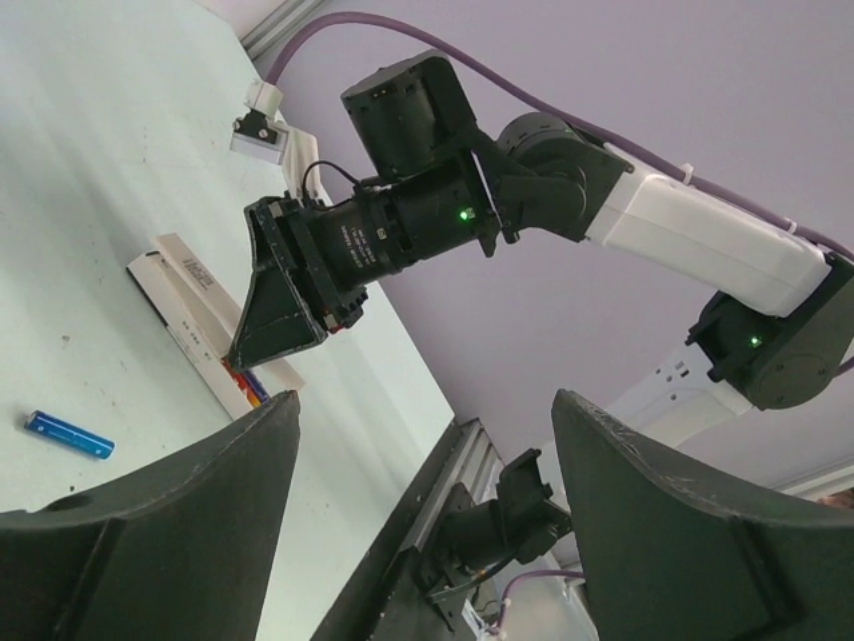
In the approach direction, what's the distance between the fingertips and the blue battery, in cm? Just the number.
4.9
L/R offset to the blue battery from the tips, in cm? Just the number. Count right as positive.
-19.9
